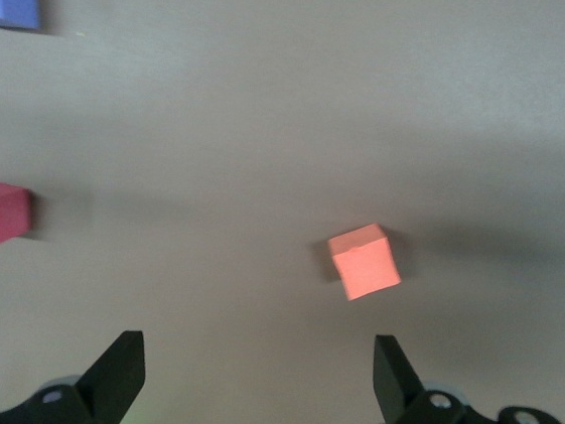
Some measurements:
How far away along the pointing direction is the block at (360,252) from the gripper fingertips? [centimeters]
28 cm
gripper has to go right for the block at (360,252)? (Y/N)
Y
